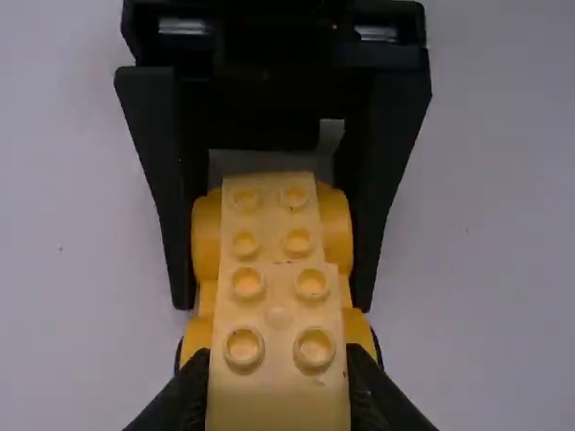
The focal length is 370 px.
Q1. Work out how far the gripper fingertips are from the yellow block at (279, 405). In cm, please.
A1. 1.2 centimeters.

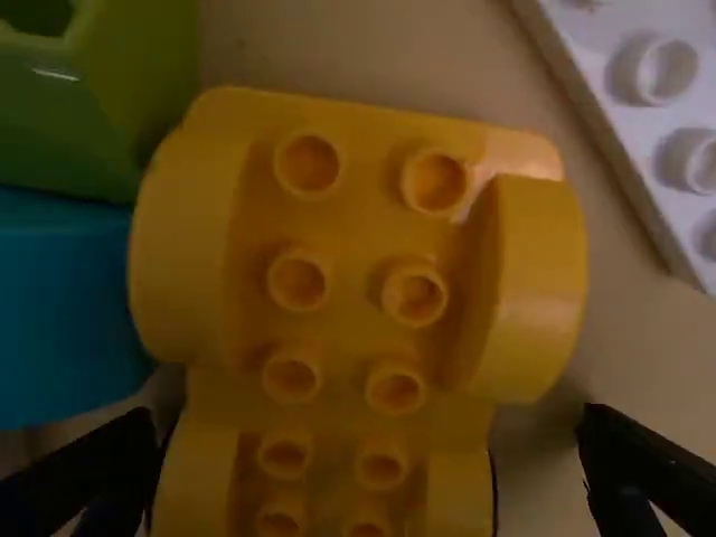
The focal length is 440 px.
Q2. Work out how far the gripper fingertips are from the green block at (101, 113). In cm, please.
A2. 7.6 centimeters.

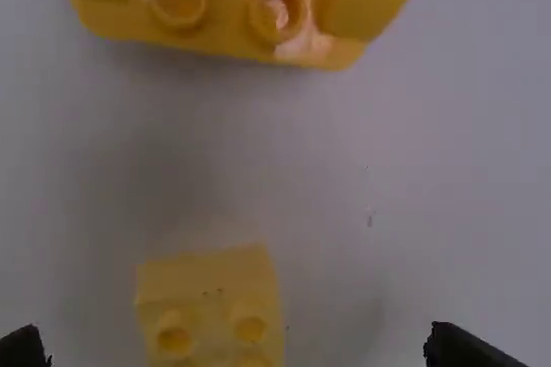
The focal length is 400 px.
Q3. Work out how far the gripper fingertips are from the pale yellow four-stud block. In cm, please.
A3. 1.0 centimeters.

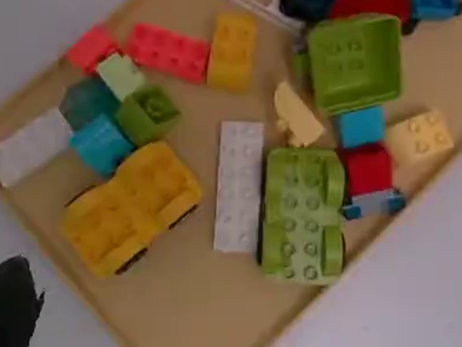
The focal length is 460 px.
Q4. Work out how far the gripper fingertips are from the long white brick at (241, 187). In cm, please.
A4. 25.0 centimeters.

